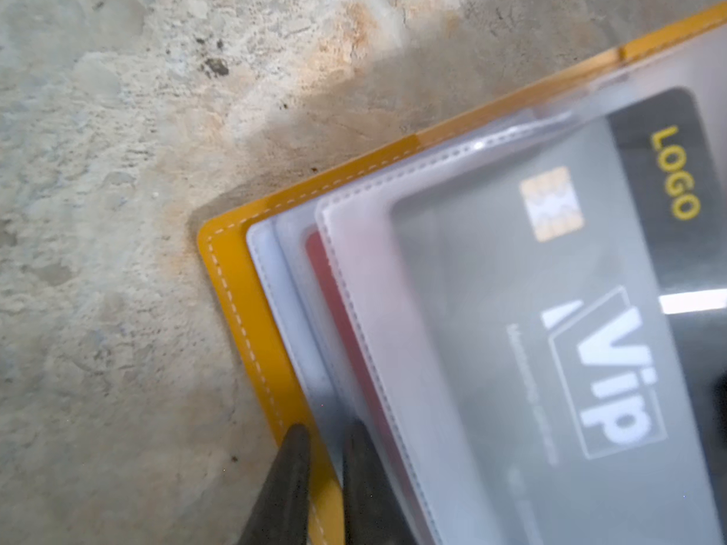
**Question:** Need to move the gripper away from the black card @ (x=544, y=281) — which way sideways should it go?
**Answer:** left

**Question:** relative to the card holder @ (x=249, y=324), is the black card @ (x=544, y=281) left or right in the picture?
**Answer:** right

